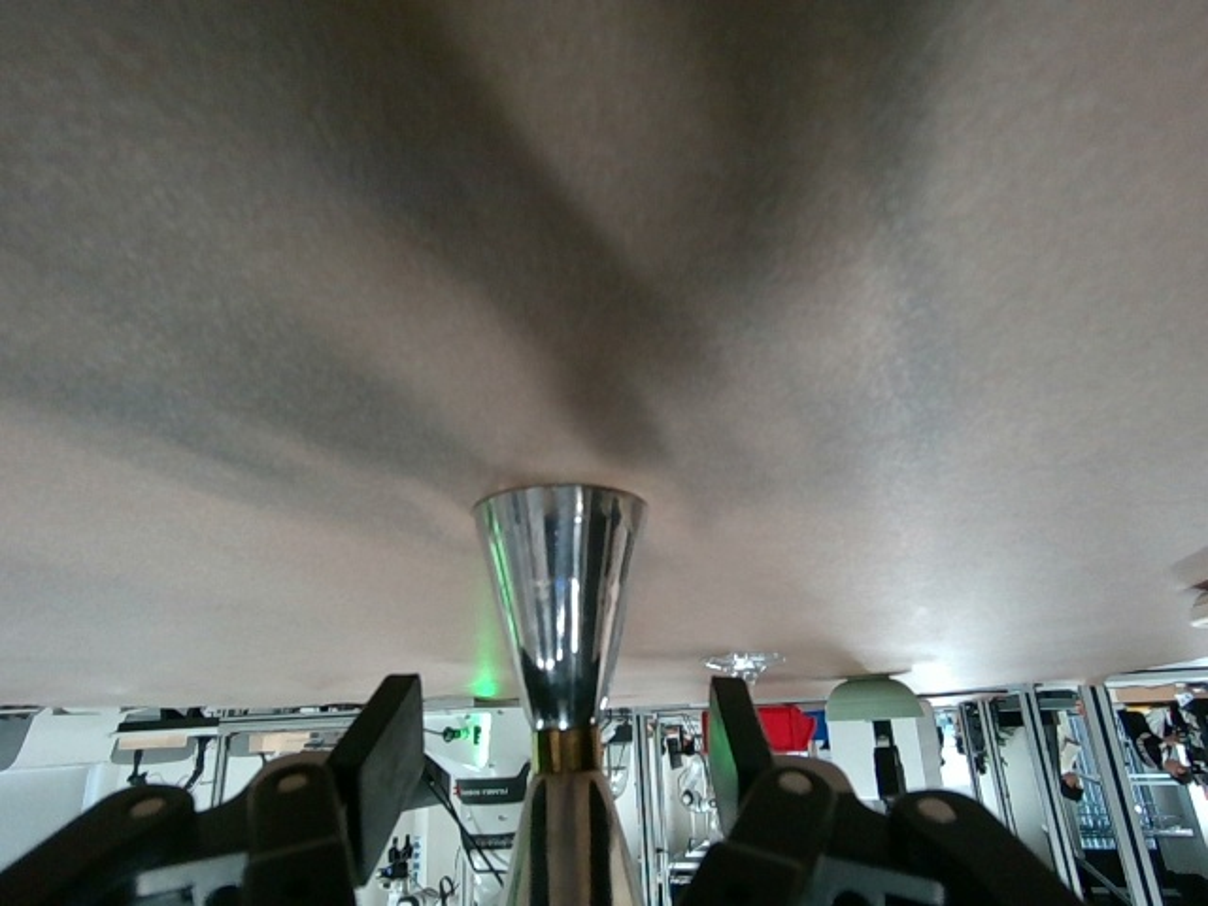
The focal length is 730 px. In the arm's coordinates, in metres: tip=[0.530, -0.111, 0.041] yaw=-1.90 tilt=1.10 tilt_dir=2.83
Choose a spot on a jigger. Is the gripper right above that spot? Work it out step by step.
Jigger: pixel (555, 538)
Where the gripper would land: (555, 524)
Gap right in the picture ≈ 0.001 m
Gap up in the picture ≈ 0.024 m
Picture right, in the arm's axes = (cos(yaw), sin(yaw)) = (cos(-1.90), sin(-1.90)) = (-0.323, -0.946)
Picture up, in the arm's axes = (-sin(yaw), cos(yaw)) = (0.946, -0.323)
Move = gap right · picture right + gap up · picture up = 0.001 · (-0.323, -0.946) + 0.024 · (0.946, -0.323) = (0.022, -0.009) m
New position = tip + move = (0.530, -0.111) + (0.022, -0.009) = (0.552, -0.120) m
Length of the move = √(0.022² + (-0.009)²) = 0.024 m
Lined up (within 0.02 m)? 0.024 ≥ 0.02, so no
